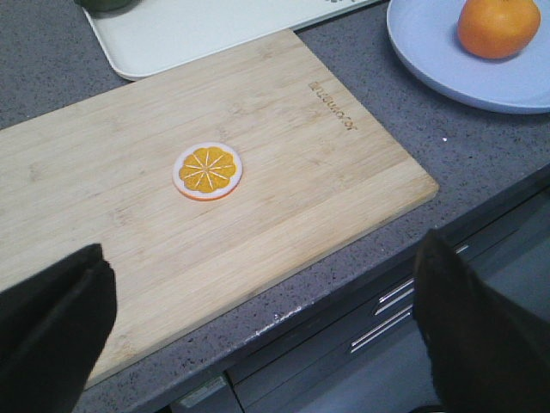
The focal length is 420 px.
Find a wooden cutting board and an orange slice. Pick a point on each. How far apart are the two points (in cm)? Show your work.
Wooden cutting board: pixel (87, 167), depth ≈ 35.1 cm
Orange slice: pixel (207, 172), depth ≈ 34.6 cm
Offset across the image ≈ 10.0 cm
Depth offset = 35.1 - 34.6 = 0.5 cm
Distance = sqrt(offset across the image^2 + depth offset^2) = sqrt(10.0^2 + 0.5^2) = 10.0 cm
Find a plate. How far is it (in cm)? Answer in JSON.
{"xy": [512, 85], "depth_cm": 41.1}
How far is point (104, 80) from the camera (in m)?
0.43
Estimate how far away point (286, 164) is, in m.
0.35
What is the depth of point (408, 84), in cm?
42.1
